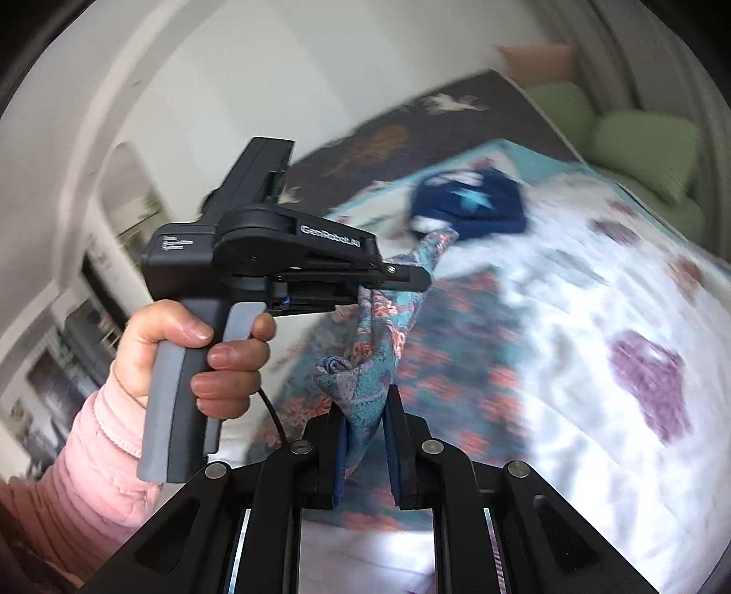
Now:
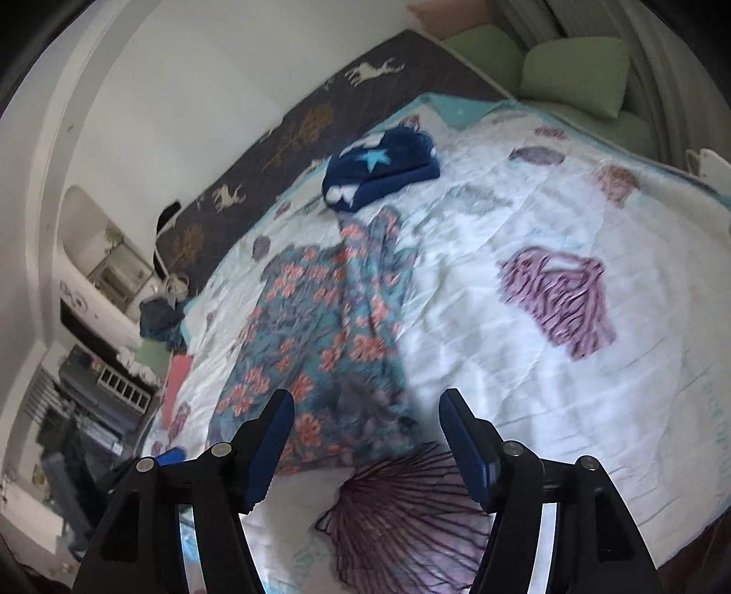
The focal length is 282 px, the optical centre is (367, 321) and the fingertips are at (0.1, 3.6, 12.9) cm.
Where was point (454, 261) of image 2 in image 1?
[571, 335]
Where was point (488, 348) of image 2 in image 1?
[606, 429]
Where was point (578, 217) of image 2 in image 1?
[661, 308]
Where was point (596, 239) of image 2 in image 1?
[676, 333]
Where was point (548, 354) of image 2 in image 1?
[648, 439]
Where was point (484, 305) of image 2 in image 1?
[600, 386]
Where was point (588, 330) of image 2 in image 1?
[673, 419]
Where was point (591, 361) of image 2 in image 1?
[676, 448]
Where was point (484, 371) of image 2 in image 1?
[602, 450]
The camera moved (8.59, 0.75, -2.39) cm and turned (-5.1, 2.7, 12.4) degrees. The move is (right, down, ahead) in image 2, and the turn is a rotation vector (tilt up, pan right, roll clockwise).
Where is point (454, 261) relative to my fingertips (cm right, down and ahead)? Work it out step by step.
In image 1: (571, 335)
Lens distortion: too large to triangulate
Depth by eye ≈ 22.2 cm
Right of the camera ≈ 7.2 cm
Down from the camera ≈ -5.0 cm
Offset = (right, down, depth) - fingertips = (7.2, -5.0, 22.2) - (0.1, 3.6, 12.9) = (7.1, -8.6, 9.3) cm
Between the fingers? no
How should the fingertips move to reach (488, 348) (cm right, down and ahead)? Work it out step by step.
In image 1: (606, 429)
Lens distortion: too large to triangulate
Depth by eye ≈ 15.8 cm
Right of the camera ≈ 7.2 cm
Down from the camera ≈ 1.6 cm
Offset = (right, down, depth) - fingertips = (7.2, 1.6, 15.8) - (0.1, 3.6, 12.9) = (7.1, -2.0, 2.9) cm
Between the fingers? no
